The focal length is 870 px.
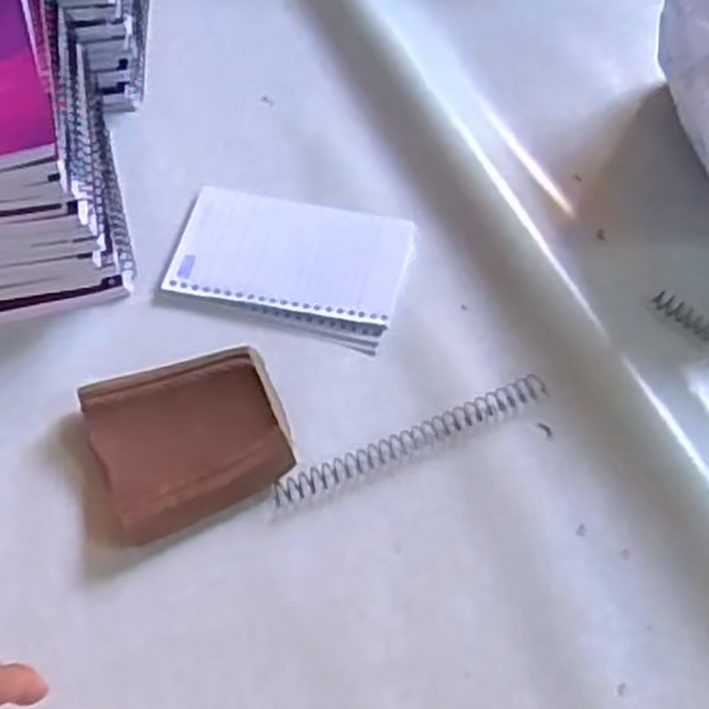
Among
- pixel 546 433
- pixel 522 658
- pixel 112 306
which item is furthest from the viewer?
pixel 112 306

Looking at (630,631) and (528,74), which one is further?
(528,74)

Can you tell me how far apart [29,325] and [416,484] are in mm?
231

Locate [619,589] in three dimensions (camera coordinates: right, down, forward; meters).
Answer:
(0.127, 0.113, 0.407)

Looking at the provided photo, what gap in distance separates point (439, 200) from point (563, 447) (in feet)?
0.582

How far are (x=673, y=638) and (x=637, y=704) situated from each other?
0.036 m

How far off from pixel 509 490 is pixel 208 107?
32.9cm

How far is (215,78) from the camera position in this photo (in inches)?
23.72

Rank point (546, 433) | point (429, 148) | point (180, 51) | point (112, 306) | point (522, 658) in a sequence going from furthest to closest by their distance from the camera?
point (180, 51), point (429, 148), point (112, 306), point (546, 433), point (522, 658)

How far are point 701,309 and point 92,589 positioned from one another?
35.4 cm

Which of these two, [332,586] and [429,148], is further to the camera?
[429,148]

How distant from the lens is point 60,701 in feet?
1.284

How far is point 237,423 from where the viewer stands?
440 millimetres

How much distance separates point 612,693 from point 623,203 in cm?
29.6

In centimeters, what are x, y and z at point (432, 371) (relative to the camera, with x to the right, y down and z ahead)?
(4.3, 0.9, 47.3)

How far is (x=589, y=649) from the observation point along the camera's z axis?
39.4 cm

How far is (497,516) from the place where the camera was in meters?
0.432

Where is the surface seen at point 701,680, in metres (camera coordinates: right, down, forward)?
(0.159, 0.150, 0.385)

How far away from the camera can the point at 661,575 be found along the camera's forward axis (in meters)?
0.409

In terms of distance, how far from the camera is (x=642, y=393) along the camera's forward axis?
45.9 cm

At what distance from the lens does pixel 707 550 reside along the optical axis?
411mm

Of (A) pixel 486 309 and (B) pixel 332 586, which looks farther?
(A) pixel 486 309

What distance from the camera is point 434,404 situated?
461 millimetres
